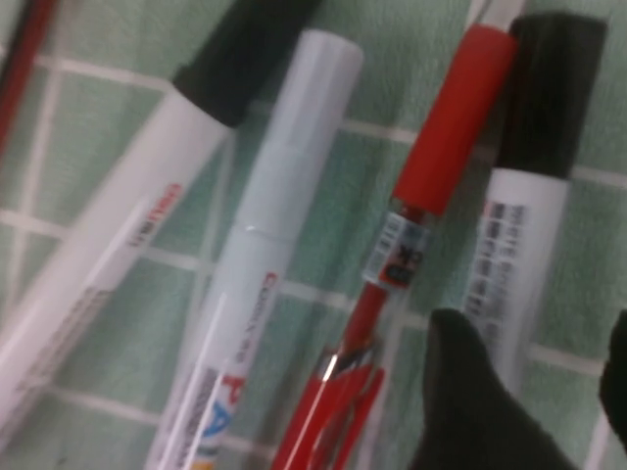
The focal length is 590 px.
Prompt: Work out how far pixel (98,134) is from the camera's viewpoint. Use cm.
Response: 16.0

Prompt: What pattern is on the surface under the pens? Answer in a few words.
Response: A grid of pale lines

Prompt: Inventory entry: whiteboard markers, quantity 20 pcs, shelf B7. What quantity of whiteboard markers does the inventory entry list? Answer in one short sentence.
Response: The entry lists 20 pcs of whiteboard markers.

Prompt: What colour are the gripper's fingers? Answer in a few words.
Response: Black

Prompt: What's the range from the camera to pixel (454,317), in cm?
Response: 10.9

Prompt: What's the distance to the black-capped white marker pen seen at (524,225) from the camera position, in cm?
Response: 12.8

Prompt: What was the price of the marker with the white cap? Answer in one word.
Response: Unknown

